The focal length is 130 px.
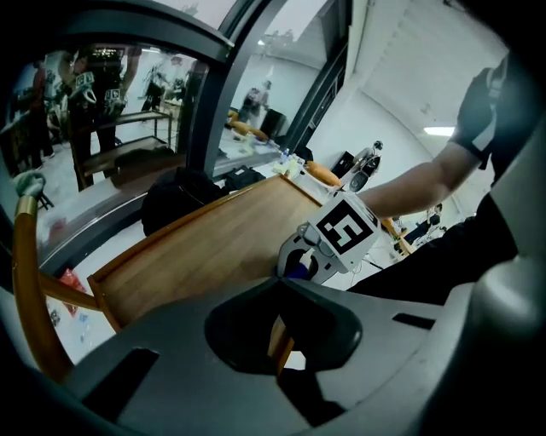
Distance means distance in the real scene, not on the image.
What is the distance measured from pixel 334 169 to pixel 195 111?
124.97 inches

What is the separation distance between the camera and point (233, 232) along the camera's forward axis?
0.269 m

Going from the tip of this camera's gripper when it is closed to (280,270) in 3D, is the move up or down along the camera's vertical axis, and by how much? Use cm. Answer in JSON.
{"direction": "down", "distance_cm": 4.8}

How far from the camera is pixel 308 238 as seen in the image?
17.6 cm

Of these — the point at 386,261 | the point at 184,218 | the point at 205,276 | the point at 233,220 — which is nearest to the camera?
the point at 205,276

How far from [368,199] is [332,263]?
13.6 centimetres

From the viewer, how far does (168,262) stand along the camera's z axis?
0.542 feet

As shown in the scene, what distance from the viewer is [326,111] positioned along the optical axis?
83.04 inches

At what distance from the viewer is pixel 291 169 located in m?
1.481

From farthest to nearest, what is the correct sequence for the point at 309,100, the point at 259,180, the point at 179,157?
the point at 309,100 > the point at 259,180 > the point at 179,157

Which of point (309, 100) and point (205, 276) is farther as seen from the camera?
point (309, 100)

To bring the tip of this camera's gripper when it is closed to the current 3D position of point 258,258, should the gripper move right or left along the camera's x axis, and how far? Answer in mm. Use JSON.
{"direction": "left", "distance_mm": 43}

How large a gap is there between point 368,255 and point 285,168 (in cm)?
180.3

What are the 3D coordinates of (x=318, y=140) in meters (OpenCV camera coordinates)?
(0.938, -1.671, 2.515)

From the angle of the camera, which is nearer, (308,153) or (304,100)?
(304,100)

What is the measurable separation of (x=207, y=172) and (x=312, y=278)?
66.0 centimetres

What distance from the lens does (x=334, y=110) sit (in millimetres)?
2082

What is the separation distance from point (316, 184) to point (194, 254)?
6.170 ft

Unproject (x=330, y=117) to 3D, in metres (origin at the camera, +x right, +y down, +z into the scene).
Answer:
(1.144, -2.058, 2.191)

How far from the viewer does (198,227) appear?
0.233 m

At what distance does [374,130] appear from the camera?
2.278 meters

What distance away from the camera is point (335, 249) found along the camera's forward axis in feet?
0.506

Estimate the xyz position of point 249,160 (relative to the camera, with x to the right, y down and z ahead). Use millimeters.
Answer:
(-243, -512, 1119)

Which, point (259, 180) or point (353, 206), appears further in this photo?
point (259, 180)

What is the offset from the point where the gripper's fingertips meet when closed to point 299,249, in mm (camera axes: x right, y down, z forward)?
(31, 4, 103)

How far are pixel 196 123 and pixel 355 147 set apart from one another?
3.305 m

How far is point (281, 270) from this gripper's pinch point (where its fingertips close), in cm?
12.5
